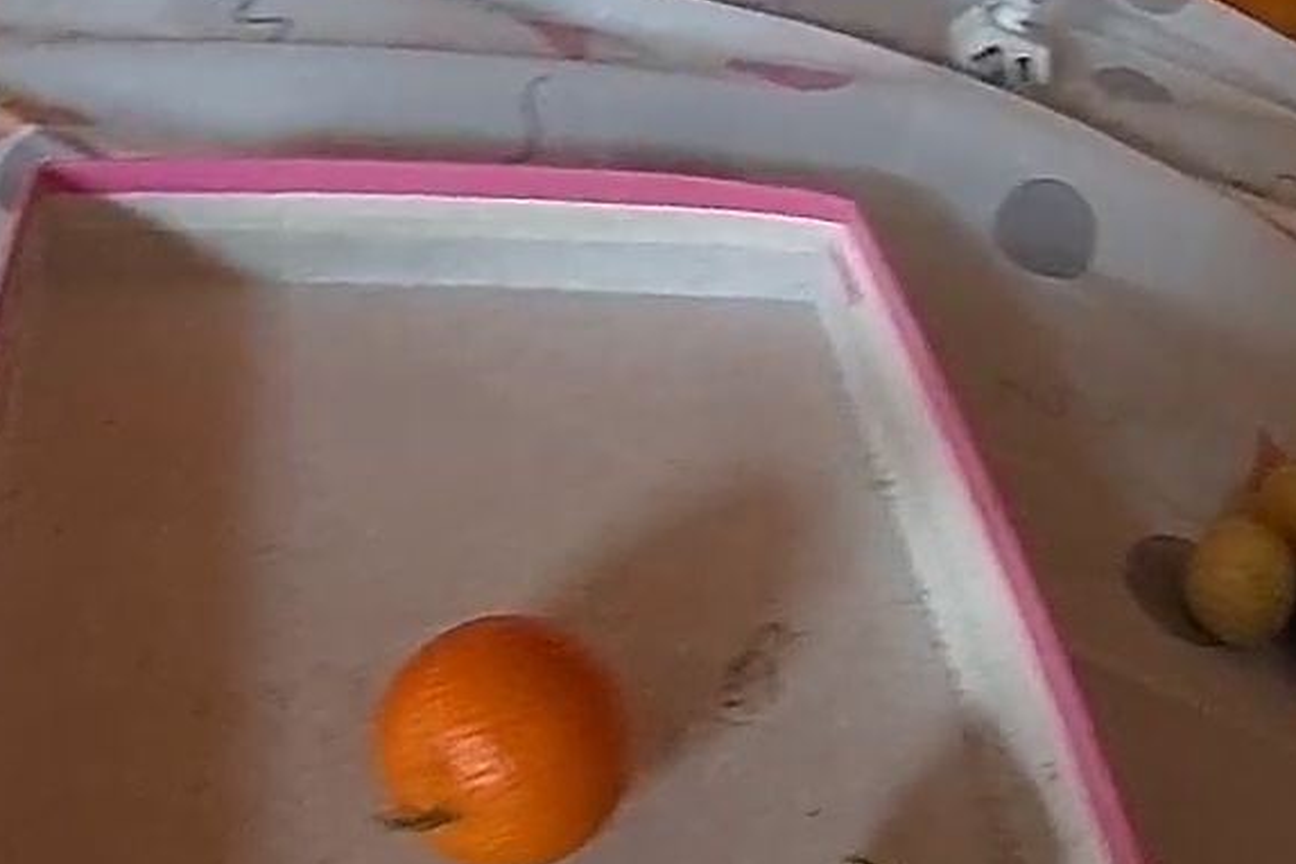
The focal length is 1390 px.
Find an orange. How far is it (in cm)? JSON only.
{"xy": [498, 720], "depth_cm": 19.7}
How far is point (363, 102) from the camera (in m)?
0.347
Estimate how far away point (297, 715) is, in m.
0.232
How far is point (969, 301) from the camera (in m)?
0.340
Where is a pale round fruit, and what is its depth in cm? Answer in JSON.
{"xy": [1238, 577], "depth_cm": 27.1}
